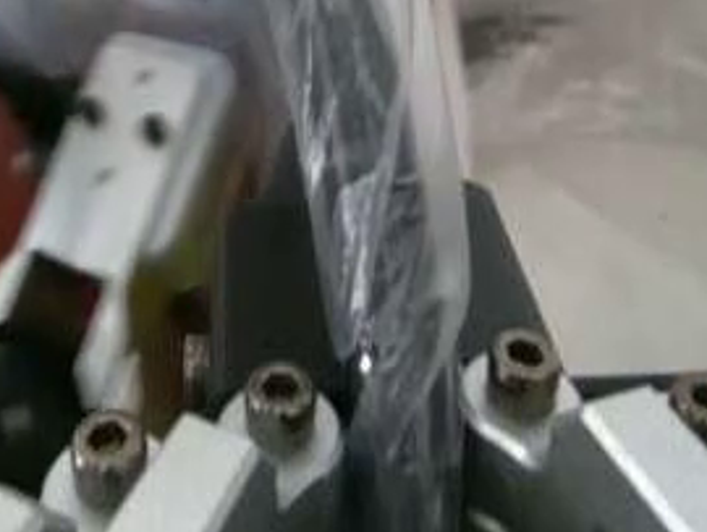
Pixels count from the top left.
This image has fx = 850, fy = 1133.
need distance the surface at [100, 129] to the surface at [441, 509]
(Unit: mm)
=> 123
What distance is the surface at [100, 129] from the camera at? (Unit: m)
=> 0.187
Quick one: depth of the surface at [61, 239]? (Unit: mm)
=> 182
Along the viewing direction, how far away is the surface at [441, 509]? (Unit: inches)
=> 3.7
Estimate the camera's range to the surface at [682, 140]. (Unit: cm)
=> 42.4
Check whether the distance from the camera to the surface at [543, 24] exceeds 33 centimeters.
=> yes
